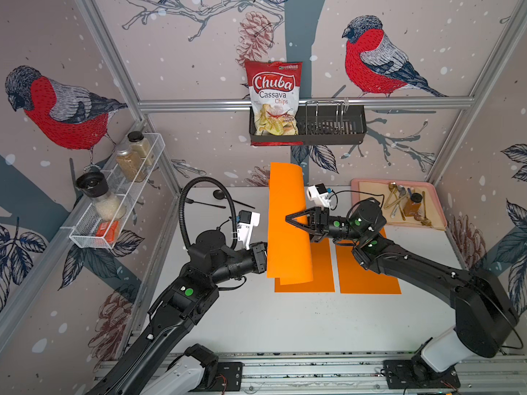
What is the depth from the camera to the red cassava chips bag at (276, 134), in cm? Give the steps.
True size ≈ 15.4 cm
Opposite edges: (254, 134), (298, 135)
Size in pixels = √((298 - 254)² + (135 - 134)²) = 44 px
Focal length ≈ 260 px
Distance = focal length · true size / size in pixels = 260 · 15.4 / 44 = 91.0 cm
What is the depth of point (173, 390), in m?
0.543
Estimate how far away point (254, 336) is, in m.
0.840
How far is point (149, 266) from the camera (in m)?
1.032
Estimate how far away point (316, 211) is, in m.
0.633
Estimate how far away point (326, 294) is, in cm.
90.7
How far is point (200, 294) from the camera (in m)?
0.501
